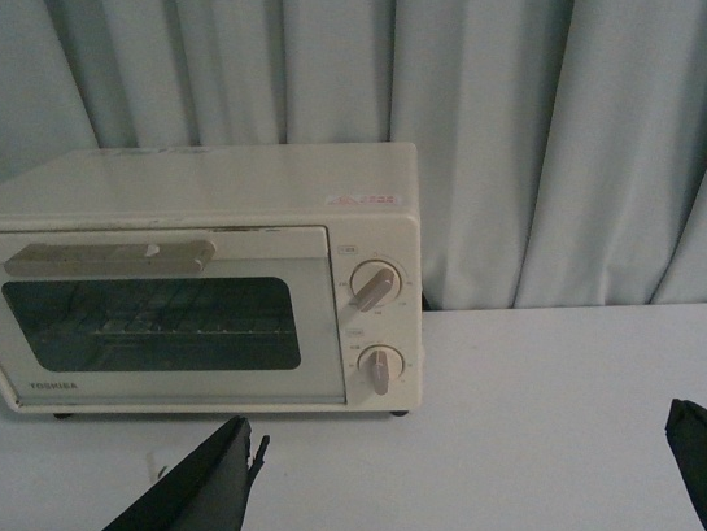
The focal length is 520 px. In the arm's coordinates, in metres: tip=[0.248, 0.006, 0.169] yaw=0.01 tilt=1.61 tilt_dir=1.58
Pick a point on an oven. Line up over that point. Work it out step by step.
Oven: pixel (201, 278)
Where the gripper would land: below the image
Gap right in the image ≈ -0.154 m
Gap up in the image ≈ 0.265 m
Image right, in the arm's axes = (cos(yaw), sin(yaw)) = (cos(0.01), sin(0.01)) = (1.000, 0.010)
Image up, in the arm's axes = (-sin(yaw), cos(yaw)) = (-0.010, 1.000)
Move = gap right · image right + gap up · image up = -0.154 · (1.000, 0.010) + 0.265 · (-0.010, 1.000) = (-0.157, 0.263) m
Target = tip + move = (0.248, 0.006) + (-0.157, 0.263) = (0.091, 0.269) m
Length of the move = √((-0.157)² + 0.263²) = 0.306 m
Lined up before moving (within 0.02 m)? 0.306 ≥ 0.02, so no
